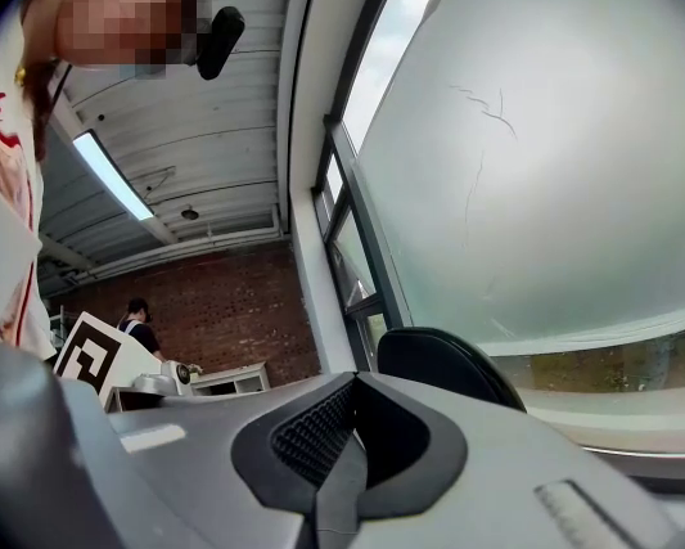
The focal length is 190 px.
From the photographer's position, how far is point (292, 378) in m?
2.50

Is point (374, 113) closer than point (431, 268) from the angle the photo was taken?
No

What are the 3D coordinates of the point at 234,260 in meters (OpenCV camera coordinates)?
(-1.616, -0.216, 2.751)

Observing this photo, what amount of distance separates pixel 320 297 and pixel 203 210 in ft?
6.50

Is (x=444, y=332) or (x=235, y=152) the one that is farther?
(x=235, y=152)

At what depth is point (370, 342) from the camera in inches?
68.39

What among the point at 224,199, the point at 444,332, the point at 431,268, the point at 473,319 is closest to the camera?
the point at 444,332

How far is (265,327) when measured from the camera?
2.62 meters

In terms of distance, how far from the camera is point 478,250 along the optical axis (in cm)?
52.3

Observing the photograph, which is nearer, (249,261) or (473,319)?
(473,319)

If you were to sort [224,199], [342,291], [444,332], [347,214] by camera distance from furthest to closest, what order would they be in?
[224,199], [342,291], [347,214], [444,332]

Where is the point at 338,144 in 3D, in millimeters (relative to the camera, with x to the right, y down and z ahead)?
(-37, -893, 1209)

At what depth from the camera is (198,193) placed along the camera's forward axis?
1956 millimetres

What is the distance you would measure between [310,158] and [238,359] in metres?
2.61

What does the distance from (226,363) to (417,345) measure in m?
2.90

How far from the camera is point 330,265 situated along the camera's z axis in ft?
6.32

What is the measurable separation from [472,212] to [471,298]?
288 millimetres

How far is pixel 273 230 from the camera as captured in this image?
8.710 feet

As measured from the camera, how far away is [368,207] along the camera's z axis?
1.09 meters

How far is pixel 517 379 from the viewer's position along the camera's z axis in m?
0.44

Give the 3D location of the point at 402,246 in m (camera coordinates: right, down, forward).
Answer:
(0.293, -0.139, 0.916)

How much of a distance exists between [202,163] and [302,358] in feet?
8.68

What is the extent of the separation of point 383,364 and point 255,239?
9.090ft
